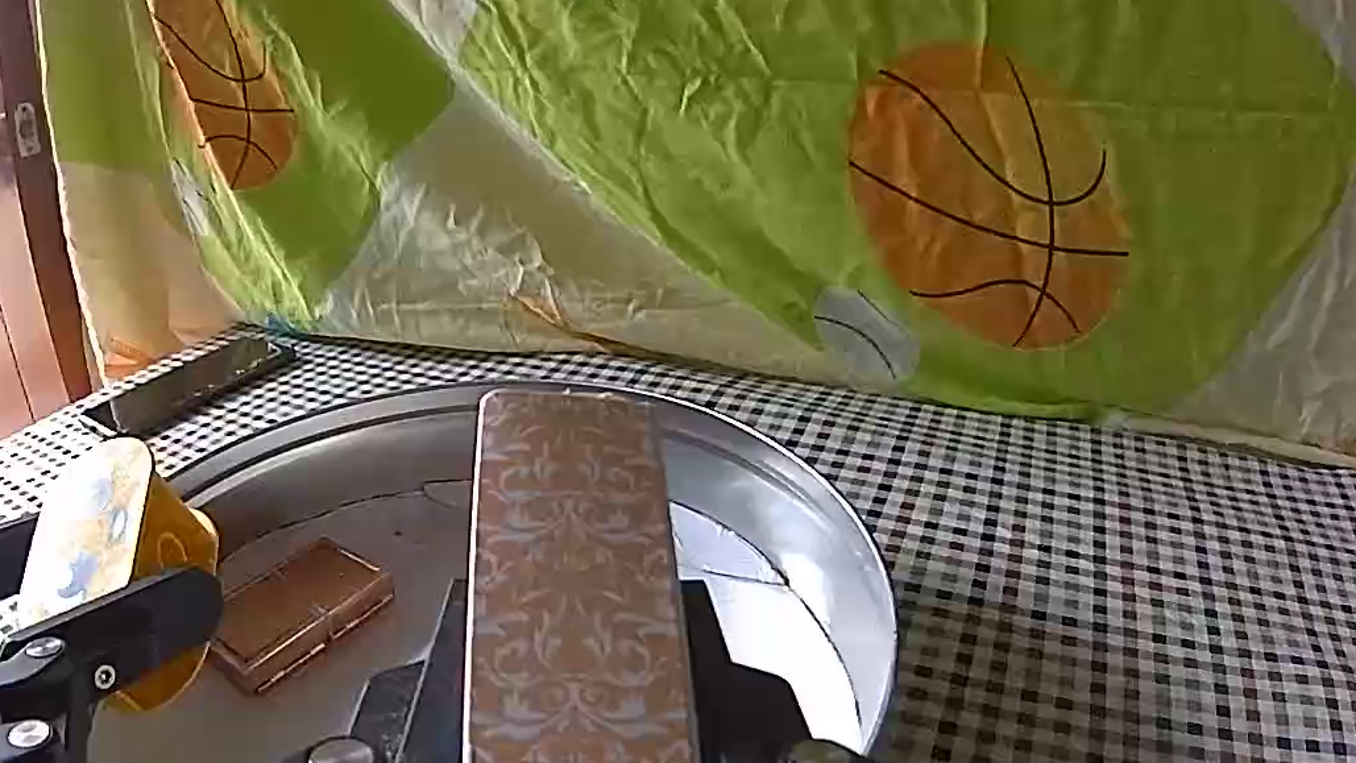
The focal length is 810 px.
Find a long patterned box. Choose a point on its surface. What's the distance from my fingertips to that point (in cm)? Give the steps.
Where the fingertips would meet: pixel (577, 618), depth ~ 12.9 cm
Long patterned box: pixel (580, 674), depth ~ 8.4 cm
Ahead = object depth - fingertip depth = 8.4 - 12.9 = -4.5 cm
Right of the fingertips ~ 0.0 cm
Down from the fingertips ~ -0.6 cm
Straight-line distance = sqrt(ahead**2 + right**2 + down**2) = sqrt((-4.5)**2 + 0.0**2 + (-0.6)**2) = 4.5 cm
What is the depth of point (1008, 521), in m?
0.337
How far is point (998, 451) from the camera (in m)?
0.391
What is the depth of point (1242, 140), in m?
0.286
